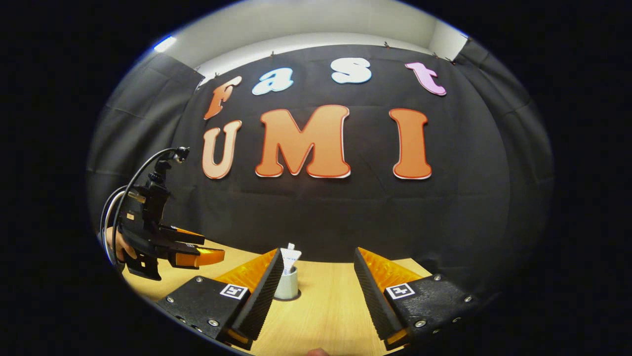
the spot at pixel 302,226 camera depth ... 54.1 cm
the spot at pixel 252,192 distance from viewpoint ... 58.3 cm
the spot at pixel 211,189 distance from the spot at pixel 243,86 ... 65.1 cm
